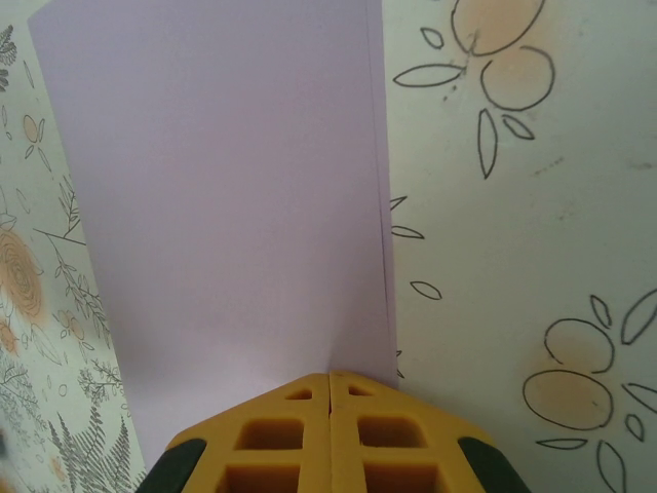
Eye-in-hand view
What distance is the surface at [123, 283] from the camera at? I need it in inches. 5 inches
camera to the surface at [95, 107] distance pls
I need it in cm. 11 centimeters
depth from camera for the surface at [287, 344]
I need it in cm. 10 centimeters
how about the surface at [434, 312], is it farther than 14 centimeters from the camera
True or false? false
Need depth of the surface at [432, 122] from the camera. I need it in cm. 7 centimeters
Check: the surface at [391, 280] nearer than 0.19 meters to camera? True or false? true
